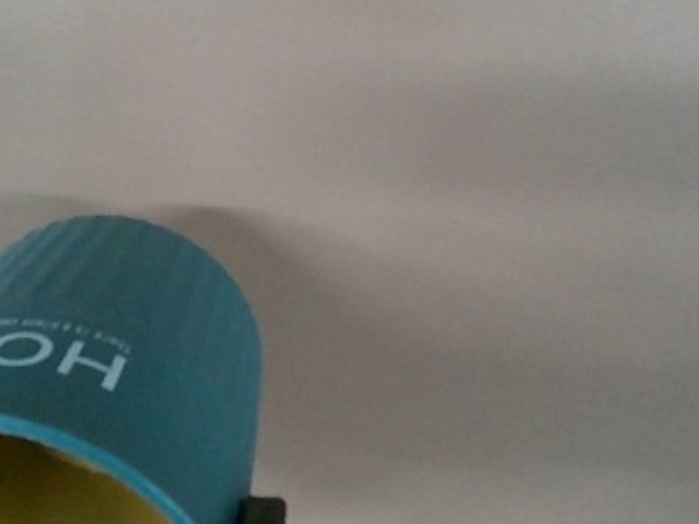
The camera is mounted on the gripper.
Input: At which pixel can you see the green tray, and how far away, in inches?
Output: Not in frame.
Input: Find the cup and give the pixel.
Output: (58, 431)
